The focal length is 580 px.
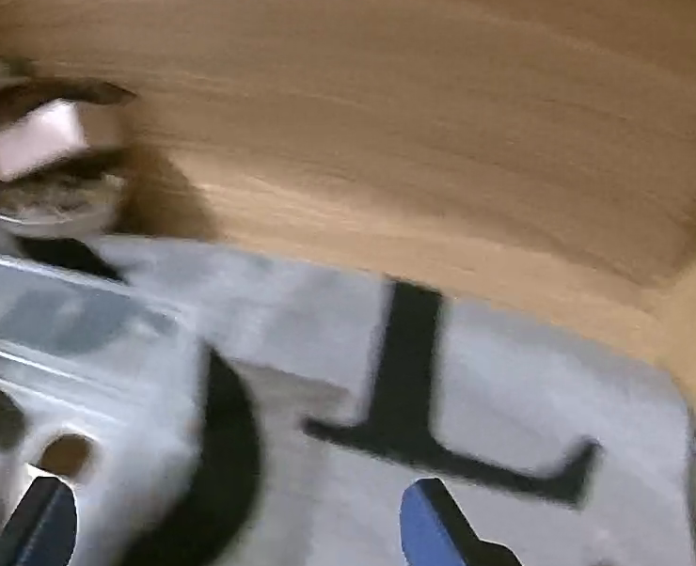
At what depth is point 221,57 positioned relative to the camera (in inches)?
14.56

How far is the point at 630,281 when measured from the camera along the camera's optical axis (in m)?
0.409

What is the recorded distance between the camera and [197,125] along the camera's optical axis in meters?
0.398

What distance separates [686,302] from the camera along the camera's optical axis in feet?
1.217

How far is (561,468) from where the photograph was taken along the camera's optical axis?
0.301 meters

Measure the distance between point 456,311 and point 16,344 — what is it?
0.895ft

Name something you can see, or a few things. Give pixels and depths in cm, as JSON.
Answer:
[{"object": "grey mat", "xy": [486, 400], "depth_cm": 33.2}]

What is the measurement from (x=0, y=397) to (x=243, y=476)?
12.5cm

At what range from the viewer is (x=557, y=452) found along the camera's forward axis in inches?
12.22

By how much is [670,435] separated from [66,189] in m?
0.418

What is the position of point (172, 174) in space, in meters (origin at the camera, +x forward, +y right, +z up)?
(0.421, -0.130, 0.085)

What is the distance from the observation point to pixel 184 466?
259 mm

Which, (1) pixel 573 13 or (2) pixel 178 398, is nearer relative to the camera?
(2) pixel 178 398

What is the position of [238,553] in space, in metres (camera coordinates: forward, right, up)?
(0.228, -0.045, -0.117)

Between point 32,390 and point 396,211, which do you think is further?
point 396,211

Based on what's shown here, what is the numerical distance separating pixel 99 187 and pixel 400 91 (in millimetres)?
212

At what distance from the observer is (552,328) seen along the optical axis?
1.253ft

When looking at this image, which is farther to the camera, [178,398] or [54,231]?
[54,231]
